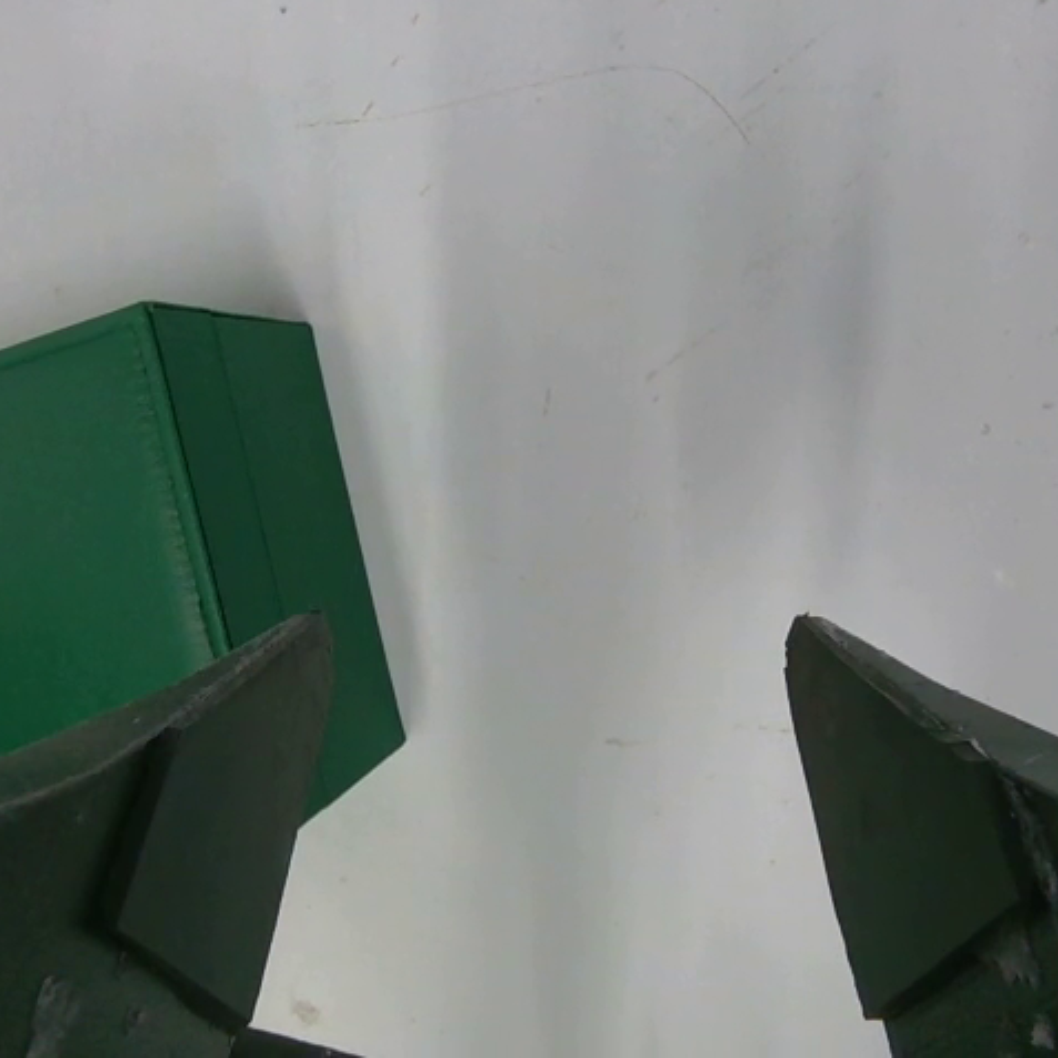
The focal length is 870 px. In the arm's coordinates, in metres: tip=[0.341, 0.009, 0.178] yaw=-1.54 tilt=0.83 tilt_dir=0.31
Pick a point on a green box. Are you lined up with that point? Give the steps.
Green box: pixel (94, 504)
Where the gripper would land if lowered straight down: (701, 534)
Offset right in the image ≈ -0.175 m
Offset up in the image ≈ 0.014 m
Image right, in the arm's axes = (cos(yaw), sin(yaw)) = (cos(-1.54), sin(-1.54)) = (0.031, -1.000)
Image up, in the arm's axes = (-sin(yaw), cos(yaw)) = (1.000, 0.031)
Move = offset right * image right + offset up * image up = -0.175 * (0.031, -1.000) + 0.014 * (1.000, 0.031) = (0.009, 0.175) m
New position = tip + move = (0.341, 0.009) + (0.009, 0.175) = (0.350, 0.184) m
Distance to move = sqrt(0.009^2 + 0.175^2) = 0.175 m
Lined up (within 0.02 m)? 0.175 >= 0.02, so no
